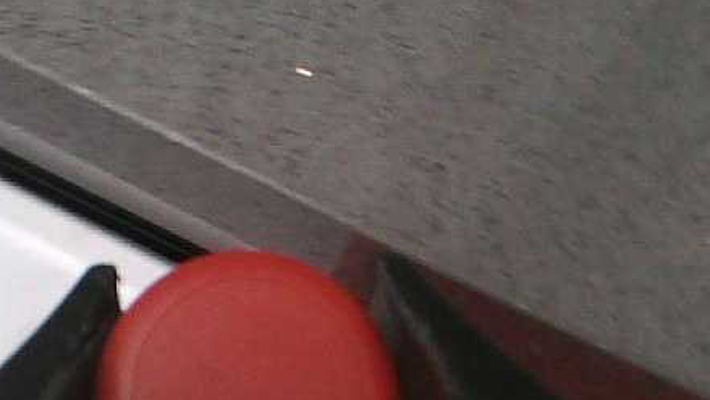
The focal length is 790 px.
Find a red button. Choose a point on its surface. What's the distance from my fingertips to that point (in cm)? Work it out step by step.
Where the fingertips would meet: at (259, 323), depth ≈ 11.7 cm
Red button: at (248, 384), depth ≈ 8.9 cm
Ahead = object depth − fingertip depth = 8.9 − 11.7 = -2.8 cm
Right of the fingertips ≈ -0.2 cm
Down from the fingertips ≈ -0.1 cm
Total distance = √(ahead² + right² + down²) = √((-2.8)² + (-0.2)² + (-0.1)²) = 2.8 cm
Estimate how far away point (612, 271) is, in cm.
29.4
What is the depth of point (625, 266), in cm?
29.7
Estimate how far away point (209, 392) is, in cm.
8.8
